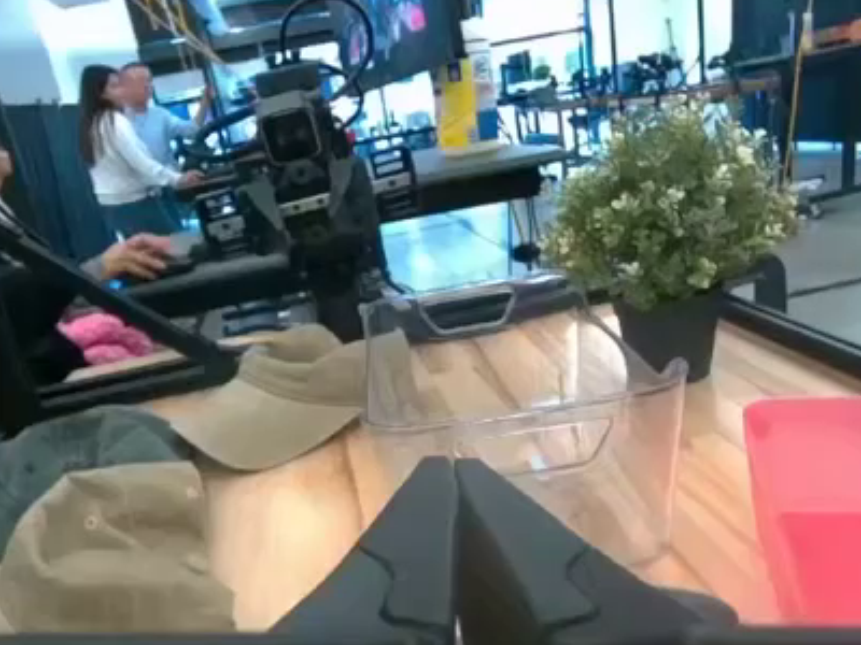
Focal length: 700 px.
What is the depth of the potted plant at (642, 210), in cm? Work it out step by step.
True size: about 13.7 cm
Opposite edges: (581, 173), (743, 271)
Size in pixels = sqrt((743 - 581)^2 + (271 - 173)^2) = 189 px
Depth = focal length * true size / size in pixels = 700 * 13.7 / 189 = 50.7 cm
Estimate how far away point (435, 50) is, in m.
1.072
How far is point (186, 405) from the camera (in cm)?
73.2
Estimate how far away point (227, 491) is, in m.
0.540
